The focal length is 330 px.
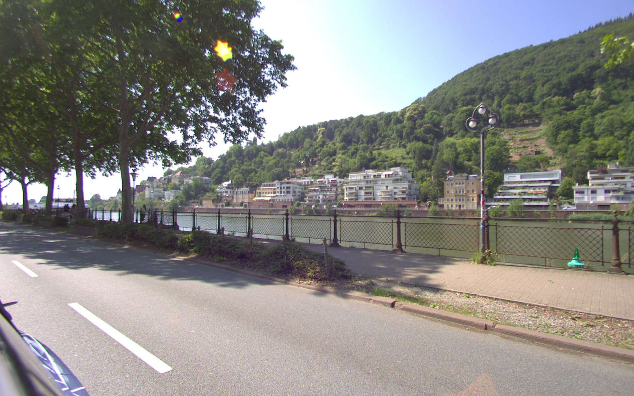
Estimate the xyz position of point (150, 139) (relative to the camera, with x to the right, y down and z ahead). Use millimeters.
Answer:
(-13865, -4801, 28313)

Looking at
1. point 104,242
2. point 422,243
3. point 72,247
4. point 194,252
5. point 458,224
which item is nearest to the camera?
point 458,224

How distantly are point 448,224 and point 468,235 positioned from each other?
56 centimetres

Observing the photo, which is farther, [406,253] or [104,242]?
[104,242]

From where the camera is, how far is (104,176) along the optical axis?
4107 centimetres

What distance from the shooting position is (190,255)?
1019cm

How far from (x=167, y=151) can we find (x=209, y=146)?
6.97 m

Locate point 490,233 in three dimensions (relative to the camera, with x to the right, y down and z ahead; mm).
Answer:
(4609, 909, 8489)

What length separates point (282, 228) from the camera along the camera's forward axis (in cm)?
1362

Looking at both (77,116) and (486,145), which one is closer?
(486,145)

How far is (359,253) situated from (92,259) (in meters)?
7.84

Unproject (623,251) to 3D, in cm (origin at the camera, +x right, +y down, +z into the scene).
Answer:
(641, 109, 678)

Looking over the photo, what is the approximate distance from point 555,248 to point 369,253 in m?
4.66

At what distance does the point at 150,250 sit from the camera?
11804 millimetres

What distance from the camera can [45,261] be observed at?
9.06 m

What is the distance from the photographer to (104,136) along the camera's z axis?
31883 millimetres

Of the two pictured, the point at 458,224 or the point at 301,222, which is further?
the point at 301,222

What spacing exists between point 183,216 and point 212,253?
10.8 meters

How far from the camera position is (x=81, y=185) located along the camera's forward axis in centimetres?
2658

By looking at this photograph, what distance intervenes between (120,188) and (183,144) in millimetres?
9985

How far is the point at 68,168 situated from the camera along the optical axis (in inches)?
1895

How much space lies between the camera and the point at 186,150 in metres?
29.9

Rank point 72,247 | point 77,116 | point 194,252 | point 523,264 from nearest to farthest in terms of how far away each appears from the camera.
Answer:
1. point 523,264
2. point 194,252
3. point 72,247
4. point 77,116
